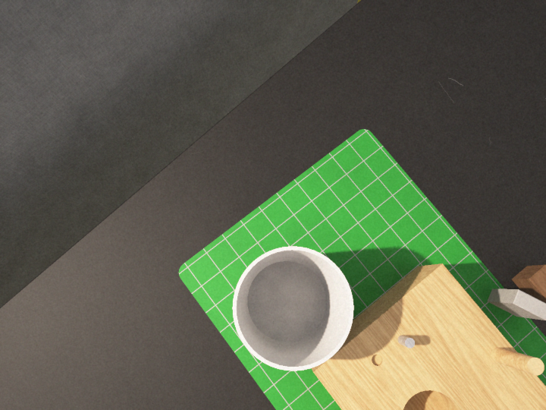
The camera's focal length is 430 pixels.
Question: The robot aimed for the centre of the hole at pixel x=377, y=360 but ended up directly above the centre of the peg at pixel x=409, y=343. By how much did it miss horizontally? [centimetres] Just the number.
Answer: 3.0

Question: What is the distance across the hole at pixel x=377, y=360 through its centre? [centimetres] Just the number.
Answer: 1.0

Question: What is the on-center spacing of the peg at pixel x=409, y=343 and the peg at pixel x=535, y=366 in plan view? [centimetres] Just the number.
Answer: 9.0

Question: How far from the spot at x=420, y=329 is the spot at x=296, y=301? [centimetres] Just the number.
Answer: 13.1

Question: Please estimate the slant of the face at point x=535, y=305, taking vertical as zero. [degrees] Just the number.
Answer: 90

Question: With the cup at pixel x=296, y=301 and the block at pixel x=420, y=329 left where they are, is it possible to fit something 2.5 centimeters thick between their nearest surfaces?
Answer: No.

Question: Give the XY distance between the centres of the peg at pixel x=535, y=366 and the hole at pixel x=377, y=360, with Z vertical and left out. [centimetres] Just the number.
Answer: 11.3

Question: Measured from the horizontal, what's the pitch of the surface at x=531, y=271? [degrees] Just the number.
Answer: 89

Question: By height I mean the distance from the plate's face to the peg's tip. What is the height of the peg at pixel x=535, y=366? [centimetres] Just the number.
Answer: 5.5

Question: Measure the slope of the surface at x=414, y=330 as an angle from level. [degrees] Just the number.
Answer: 0

